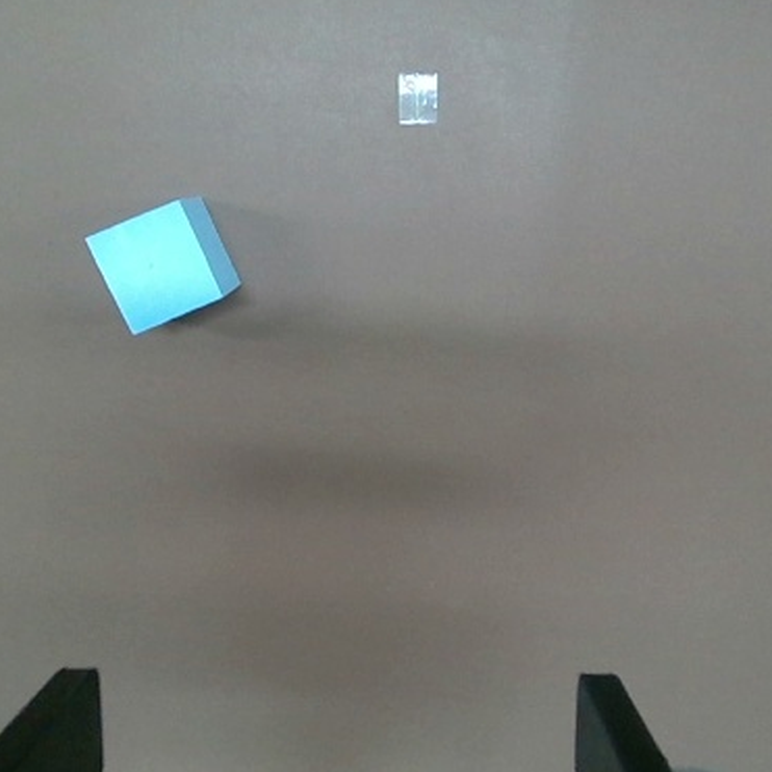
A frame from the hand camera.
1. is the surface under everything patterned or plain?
plain, no pattern
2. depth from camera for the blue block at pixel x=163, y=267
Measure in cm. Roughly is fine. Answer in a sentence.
The camera's distance to the blue block at pixel x=163, y=267 comes out to 47 centimeters.
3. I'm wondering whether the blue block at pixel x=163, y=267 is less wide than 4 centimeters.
no
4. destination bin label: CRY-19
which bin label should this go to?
CRY-19
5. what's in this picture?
a light blue block and a small shiny, clear or silvery piece sit on a plain brownish-grey surface, with two dark gripper fingers at the bottom edge.
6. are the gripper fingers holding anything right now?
no, nothing between them
